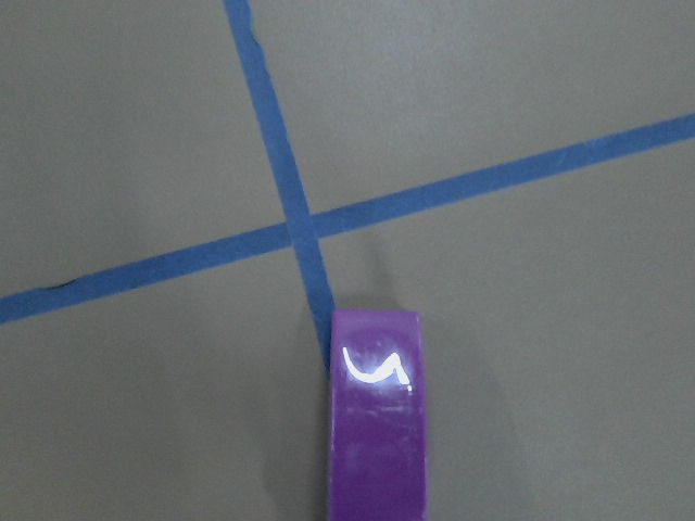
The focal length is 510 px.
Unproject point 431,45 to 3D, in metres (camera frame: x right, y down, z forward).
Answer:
(0.035, -0.090, 0.209)

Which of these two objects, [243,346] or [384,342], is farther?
[243,346]

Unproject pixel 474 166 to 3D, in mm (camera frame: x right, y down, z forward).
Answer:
(51, -39, 205)

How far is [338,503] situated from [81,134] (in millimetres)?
169

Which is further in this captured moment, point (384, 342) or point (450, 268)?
point (450, 268)

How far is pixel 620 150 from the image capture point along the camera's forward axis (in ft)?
0.679

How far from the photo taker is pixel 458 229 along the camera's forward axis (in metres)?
0.202

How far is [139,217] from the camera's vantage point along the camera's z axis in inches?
7.82

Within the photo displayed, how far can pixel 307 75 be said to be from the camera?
206mm

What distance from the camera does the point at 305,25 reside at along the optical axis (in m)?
0.208

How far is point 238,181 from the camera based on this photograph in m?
0.201

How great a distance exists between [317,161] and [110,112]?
85 millimetres

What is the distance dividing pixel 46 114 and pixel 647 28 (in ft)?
0.822

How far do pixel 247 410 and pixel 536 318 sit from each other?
118mm

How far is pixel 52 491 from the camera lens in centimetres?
18.8

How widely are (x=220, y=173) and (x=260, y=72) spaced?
0.045 m

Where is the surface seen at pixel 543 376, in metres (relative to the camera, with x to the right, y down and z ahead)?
(0.076, 0.044, 0.197)

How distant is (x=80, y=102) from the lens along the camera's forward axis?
0.202 metres

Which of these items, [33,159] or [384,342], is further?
[33,159]

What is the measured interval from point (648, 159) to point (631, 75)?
0.118 feet

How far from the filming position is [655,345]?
0.655 ft
